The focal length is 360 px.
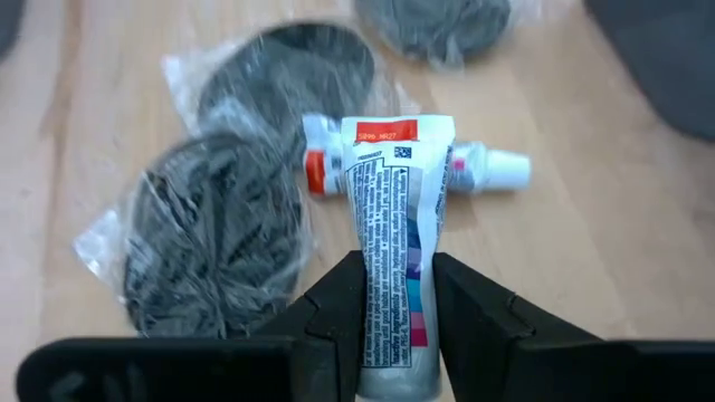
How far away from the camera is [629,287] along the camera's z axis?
0.476 feet

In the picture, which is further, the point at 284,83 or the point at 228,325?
the point at 284,83

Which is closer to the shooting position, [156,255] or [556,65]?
[156,255]

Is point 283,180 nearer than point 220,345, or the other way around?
point 220,345

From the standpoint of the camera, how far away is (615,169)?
0.545 ft

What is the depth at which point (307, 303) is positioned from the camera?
72 mm

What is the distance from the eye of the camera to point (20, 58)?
0.646ft

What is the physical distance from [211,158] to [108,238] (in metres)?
0.058

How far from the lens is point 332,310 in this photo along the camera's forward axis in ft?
0.226

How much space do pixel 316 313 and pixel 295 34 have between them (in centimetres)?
16.8

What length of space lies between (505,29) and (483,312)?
18.3 centimetres

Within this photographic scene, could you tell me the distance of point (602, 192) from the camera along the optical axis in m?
0.162

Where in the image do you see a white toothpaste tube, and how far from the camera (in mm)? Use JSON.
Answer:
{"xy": [390, 212], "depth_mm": 95}

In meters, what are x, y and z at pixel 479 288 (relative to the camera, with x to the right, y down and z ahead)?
(0.026, 0.018, 0.077)

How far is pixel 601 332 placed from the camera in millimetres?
139

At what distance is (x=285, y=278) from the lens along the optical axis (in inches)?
5.53

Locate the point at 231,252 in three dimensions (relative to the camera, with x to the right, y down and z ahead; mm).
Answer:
(-49, 19, 139)

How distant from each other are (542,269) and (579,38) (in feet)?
0.447
